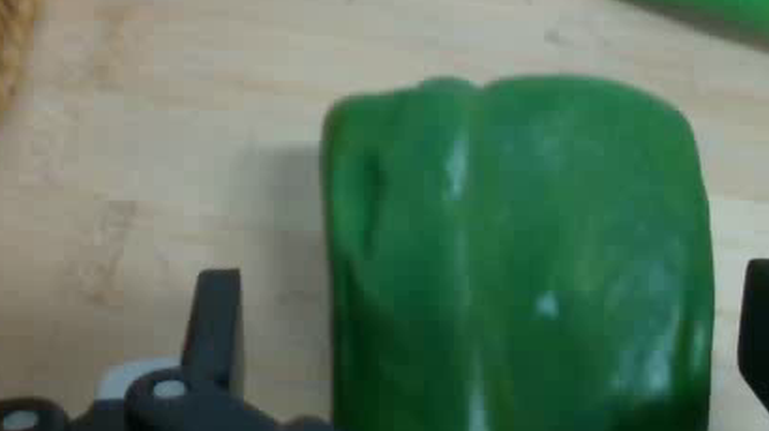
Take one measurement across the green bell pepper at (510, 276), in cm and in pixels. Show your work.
Actual size ~ 6.1 cm
Edges: (330, 285), (712, 267)
Size in pixels = sqrt((712 - 330)**2 + (285 - 267)**2) = 382 px
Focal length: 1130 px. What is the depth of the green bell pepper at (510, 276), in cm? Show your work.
Distance from the camera = focal length * actual size / size in pixels = 1130 * 6.1 / 382 = 18.0 cm
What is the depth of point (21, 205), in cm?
25.4
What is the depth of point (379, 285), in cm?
18.4
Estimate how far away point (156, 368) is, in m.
0.147
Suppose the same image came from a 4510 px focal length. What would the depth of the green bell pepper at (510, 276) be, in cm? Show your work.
Distance from the camera = focal length * actual size / size in pixels = 4510 * 6.1 / 382 = 72.0 cm
